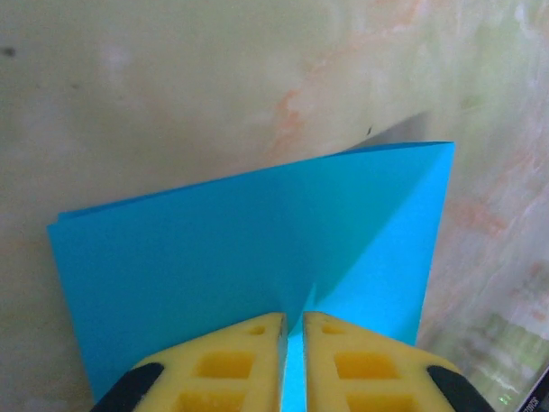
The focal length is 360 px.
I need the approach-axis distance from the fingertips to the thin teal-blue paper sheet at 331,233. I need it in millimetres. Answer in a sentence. In the gripper's forward direction, the gap from the tips to the thin teal-blue paper sheet at 331,233 measures 6 millimetres.
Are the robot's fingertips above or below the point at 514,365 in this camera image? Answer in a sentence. In the camera image, the robot's fingertips are above the point at 514,365.
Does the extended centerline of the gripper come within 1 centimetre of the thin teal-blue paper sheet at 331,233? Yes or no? no
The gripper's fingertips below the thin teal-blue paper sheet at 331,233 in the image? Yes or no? Yes.
